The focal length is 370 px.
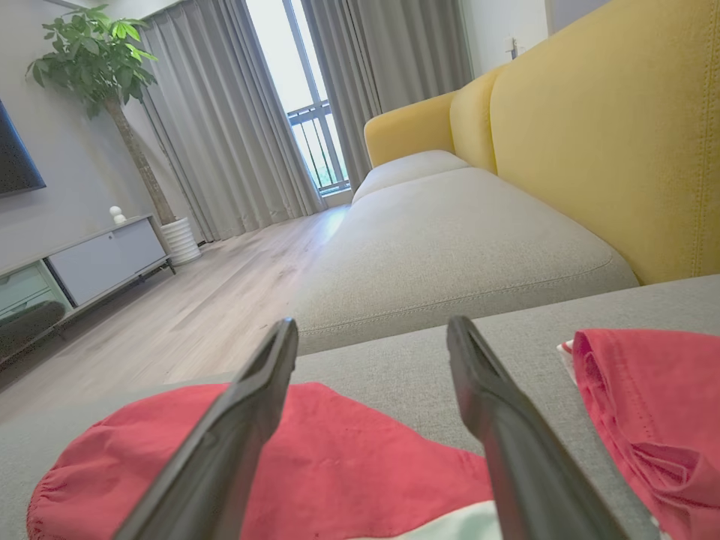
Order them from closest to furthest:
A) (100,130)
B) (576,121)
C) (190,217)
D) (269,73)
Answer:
(576,121), (100,130), (269,73), (190,217)

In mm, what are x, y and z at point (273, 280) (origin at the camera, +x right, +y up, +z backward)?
(-469, -61, -2016)

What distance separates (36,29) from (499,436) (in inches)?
154.66

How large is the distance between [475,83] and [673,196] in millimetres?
1410

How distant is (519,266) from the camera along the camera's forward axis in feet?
1.73

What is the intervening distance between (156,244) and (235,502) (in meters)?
3.15

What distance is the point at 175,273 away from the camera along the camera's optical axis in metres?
2.96

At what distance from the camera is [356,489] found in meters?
0.18

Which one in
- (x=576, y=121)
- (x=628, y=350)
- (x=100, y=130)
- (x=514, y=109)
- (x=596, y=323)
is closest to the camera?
(x=628, y=350)

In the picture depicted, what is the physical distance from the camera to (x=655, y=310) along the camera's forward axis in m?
0.31

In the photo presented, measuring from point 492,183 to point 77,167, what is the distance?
3021 mm

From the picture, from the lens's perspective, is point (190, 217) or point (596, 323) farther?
point (190, 217)

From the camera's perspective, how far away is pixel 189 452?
6.4cm

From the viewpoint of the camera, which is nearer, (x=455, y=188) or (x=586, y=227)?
(x=586, y=227)

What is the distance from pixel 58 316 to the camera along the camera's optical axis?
6.507 feet

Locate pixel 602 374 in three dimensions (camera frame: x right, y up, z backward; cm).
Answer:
(13.3, -5.7, -19.4)

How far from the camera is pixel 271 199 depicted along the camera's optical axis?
378.1 cm

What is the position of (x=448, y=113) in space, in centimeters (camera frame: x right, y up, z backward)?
(57.6, 101.8, -247.8)

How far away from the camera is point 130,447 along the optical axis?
0.782ft

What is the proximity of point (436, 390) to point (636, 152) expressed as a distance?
1.483 feet

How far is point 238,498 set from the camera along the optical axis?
0.209 ft

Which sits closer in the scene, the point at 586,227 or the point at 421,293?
the point at 421,293

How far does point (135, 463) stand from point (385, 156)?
2.65 metres
